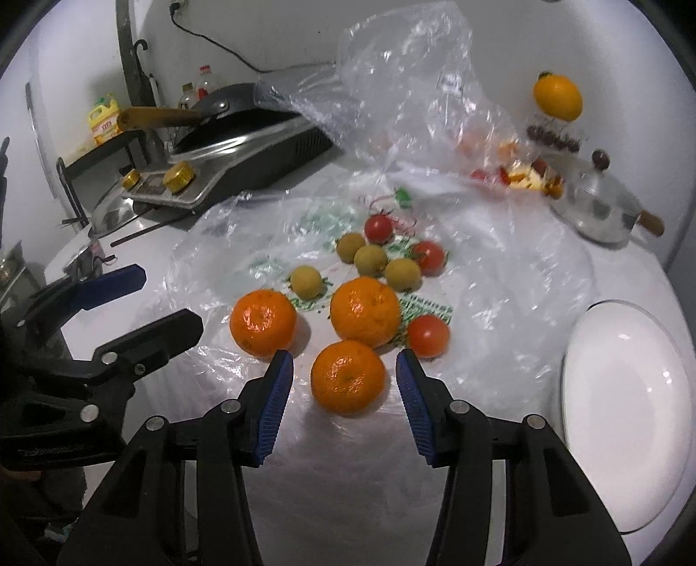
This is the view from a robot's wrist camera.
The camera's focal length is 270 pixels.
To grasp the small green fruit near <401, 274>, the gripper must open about 0.03 m.
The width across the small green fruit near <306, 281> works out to 0.03 m.
